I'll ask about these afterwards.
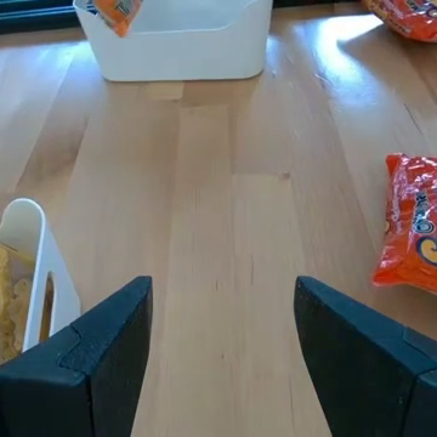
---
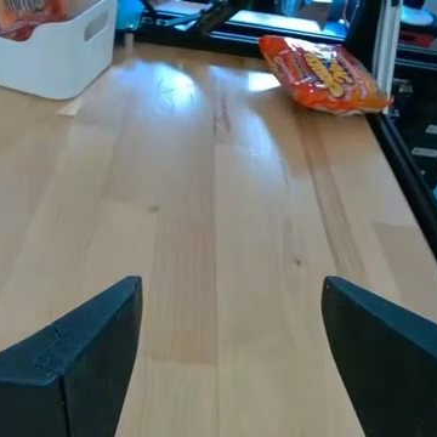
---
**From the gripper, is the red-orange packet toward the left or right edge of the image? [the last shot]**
Right

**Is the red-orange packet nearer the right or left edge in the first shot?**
Right

